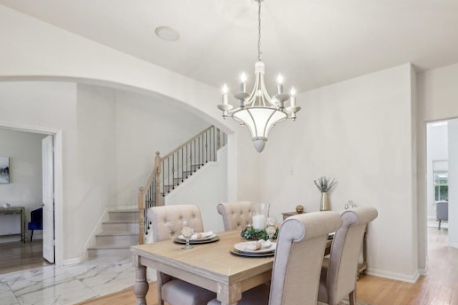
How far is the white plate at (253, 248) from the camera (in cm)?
177.6
